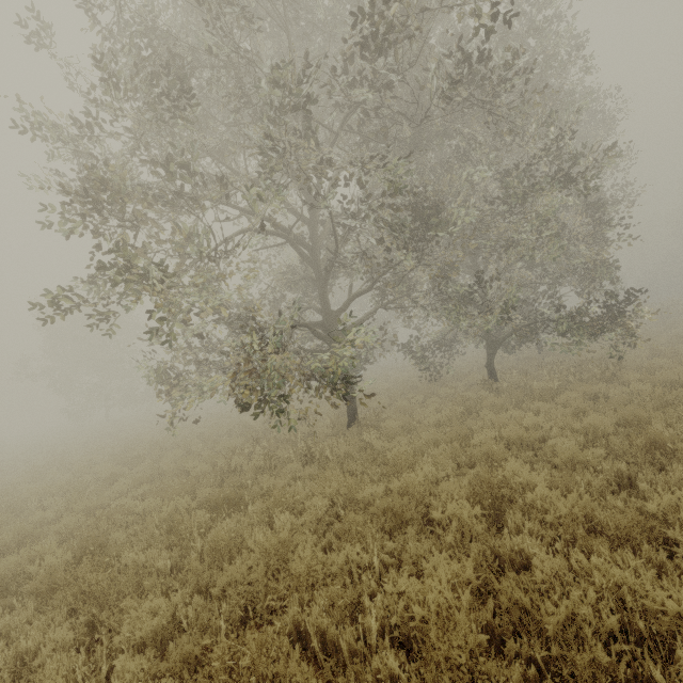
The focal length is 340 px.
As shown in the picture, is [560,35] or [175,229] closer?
[175,229]

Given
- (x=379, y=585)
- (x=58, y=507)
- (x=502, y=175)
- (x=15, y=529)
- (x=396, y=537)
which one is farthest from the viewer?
(x=502, y=175)

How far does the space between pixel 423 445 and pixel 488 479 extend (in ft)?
9.79

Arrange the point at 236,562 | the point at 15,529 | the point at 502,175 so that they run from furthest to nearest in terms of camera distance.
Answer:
the point at 502,175, the point at 15,529, the point at 236,562

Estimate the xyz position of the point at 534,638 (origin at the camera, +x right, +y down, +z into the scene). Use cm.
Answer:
(160, 247, 283)

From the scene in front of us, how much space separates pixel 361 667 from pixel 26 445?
114ft

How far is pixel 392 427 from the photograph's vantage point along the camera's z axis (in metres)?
9.16

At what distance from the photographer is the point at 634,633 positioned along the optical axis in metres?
2.89

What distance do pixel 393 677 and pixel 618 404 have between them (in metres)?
7.98

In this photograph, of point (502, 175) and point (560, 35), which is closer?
point (502, 175)

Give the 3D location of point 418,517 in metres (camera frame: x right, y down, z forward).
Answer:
(1.19, 2.70, 5.25)

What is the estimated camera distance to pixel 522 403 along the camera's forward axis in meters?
10.6

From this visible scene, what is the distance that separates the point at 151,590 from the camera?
4555 millimetres

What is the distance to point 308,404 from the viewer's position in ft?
61.3

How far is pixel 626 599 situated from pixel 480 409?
7.96 meters

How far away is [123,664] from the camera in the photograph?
325cm

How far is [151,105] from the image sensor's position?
22.5ft

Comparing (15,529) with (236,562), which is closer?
(236,562)

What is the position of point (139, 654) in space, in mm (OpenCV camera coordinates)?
(-2169, 3359, 3662)

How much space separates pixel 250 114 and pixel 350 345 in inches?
266

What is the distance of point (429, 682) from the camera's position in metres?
2.32

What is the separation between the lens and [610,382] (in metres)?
10.7
